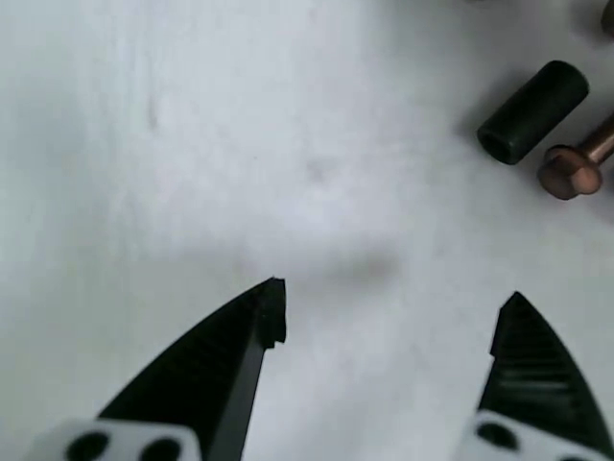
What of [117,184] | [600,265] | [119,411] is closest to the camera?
[119,411]

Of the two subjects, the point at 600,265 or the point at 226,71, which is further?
the point at 226,71

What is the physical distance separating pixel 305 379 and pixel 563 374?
0.093 meters

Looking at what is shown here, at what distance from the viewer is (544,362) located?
3.73 inches

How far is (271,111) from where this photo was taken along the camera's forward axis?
0.177m

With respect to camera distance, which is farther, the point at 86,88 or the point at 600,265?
the point at 86,88

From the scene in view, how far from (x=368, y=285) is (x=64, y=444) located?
0.113 metres

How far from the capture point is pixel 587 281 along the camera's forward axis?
0.156 meters

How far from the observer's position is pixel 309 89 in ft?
0.578

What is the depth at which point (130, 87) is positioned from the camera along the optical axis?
0.185 metres

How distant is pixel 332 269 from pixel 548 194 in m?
0.085

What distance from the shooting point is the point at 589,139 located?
15.1 cm

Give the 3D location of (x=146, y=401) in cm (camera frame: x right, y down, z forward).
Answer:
(-3.1, 3.3, 8.4)

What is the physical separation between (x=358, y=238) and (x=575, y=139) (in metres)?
0.088

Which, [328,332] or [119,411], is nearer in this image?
[119,411]

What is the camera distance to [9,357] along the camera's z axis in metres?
0.177

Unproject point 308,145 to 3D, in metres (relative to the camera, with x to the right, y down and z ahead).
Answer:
(0.000, -0.034, 0.173)

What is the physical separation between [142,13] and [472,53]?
0.140 meters

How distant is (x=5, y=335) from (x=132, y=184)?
0.081 m

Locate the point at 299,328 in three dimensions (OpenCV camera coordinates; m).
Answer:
(-0.003, 0.038, 0.165)

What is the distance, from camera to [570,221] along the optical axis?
0.522 ft

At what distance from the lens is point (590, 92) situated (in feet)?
0.537

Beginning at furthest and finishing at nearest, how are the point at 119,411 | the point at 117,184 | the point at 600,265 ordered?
the point at 117,184, the point at 600,265, the point at 119,411
